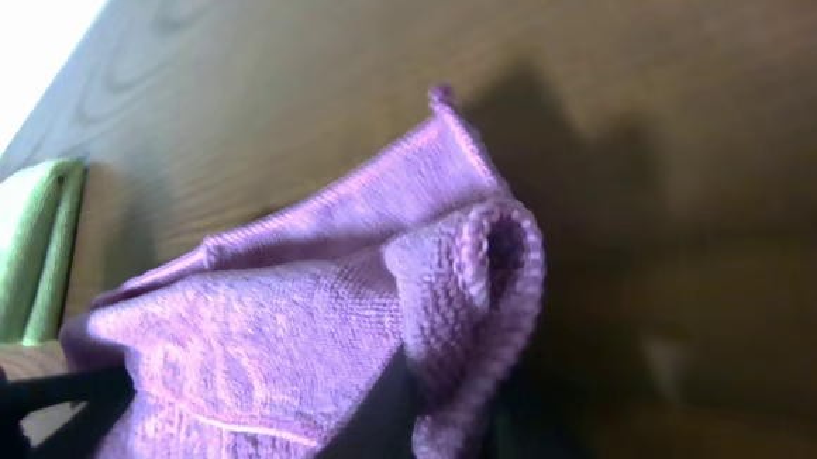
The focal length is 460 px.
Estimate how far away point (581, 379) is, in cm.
9.0
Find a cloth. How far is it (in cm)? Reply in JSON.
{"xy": [42, 190], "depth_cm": 35.2}
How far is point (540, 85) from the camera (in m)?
0.107
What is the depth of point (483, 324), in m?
0.085
